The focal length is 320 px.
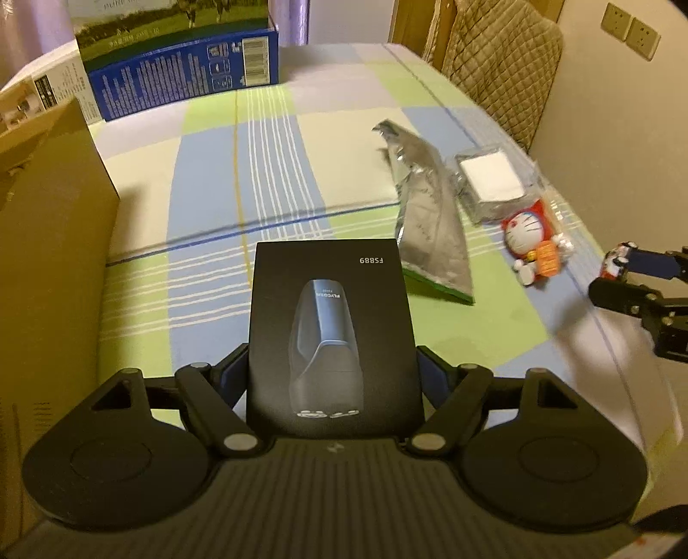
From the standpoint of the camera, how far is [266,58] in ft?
1.206

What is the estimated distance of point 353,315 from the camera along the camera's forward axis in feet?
0.483

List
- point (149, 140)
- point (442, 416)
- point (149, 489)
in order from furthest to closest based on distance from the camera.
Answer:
point (149, 140), point (442, 416), point (149, 489)

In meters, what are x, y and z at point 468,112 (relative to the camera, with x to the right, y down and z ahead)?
(0.203, -0.243, 0.415)

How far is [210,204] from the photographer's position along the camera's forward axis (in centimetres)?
27.8

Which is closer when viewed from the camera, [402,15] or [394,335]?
[394,335]

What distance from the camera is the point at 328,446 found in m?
0.059

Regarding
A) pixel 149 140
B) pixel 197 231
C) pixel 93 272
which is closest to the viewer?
pixel 93 272

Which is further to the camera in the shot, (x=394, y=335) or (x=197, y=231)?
(x=197, y=231)

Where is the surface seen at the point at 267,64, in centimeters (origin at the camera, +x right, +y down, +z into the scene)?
(-9.6, -29.1, 37.6)

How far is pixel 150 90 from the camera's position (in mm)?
346

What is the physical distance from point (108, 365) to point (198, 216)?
15.2 centimetres

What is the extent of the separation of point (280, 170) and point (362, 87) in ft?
0.754

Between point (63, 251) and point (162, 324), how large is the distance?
9.5 cm

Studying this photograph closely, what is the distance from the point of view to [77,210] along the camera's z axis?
0.610ft

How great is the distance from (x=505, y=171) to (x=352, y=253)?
219 mm

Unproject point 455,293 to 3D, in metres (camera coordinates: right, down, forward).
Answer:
(0.092, 0.016, 0.233)

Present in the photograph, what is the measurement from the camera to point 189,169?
11.95 inches

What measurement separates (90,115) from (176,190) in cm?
27.5

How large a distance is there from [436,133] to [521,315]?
25.3cm

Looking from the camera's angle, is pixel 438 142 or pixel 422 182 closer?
pixel 422 182

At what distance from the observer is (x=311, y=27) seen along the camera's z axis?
1.069 metres

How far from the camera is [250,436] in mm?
62
